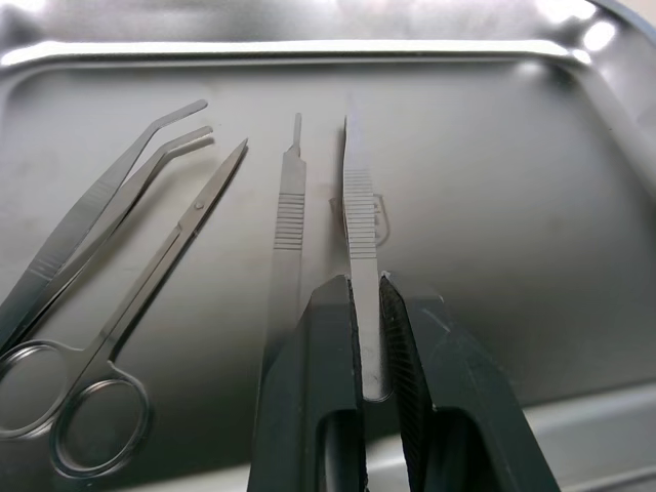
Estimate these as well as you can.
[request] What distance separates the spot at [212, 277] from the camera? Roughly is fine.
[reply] Maybe 12 centimeters.
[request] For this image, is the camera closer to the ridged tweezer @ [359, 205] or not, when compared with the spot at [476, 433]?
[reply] no
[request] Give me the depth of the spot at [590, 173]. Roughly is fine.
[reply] Roughly 16 centimeters from the viewpoint.
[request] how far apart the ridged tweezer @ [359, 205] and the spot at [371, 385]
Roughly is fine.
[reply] approx 6 centimeters
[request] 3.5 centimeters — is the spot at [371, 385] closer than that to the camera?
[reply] no
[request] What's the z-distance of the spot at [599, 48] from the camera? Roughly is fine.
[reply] 18 centimeters from the camera.
